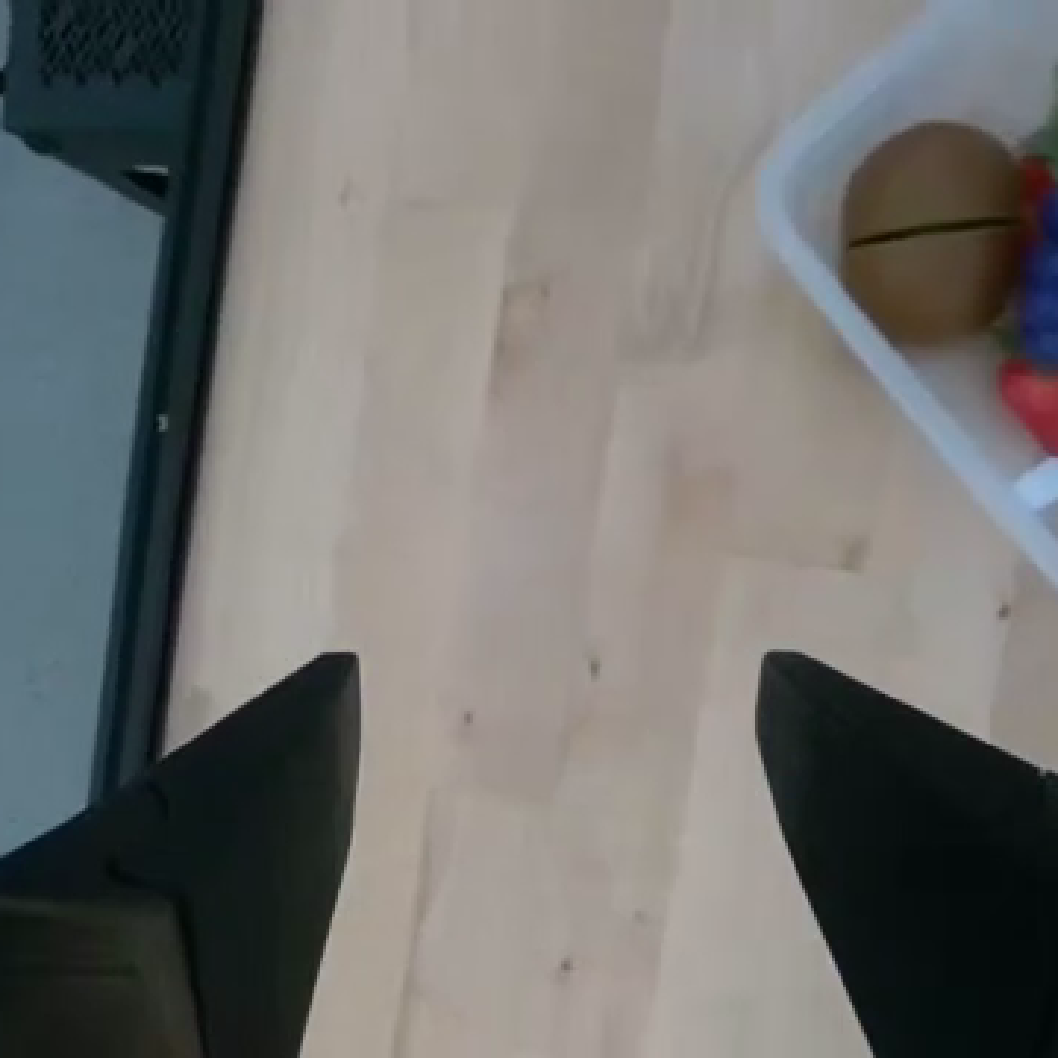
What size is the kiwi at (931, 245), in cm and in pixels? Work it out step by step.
Physical size ~ 6.3 cm
Endpoints: (931, 124), (931, 342)
Size in pixels = 342 - 124 = 218 px
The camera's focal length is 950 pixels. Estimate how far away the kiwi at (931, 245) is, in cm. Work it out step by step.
Depth = focal length * physical size / size in pixels = 950 * 6.3 / 218 = 27.5 cm
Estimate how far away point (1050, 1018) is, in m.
0.061
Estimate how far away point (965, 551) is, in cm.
31.6
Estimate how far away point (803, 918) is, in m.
0.329
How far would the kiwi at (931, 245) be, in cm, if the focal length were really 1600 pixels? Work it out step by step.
Depth = focal length * physical size / size in pixels = 1600 * 6.3 / 218 = 46.2 cm
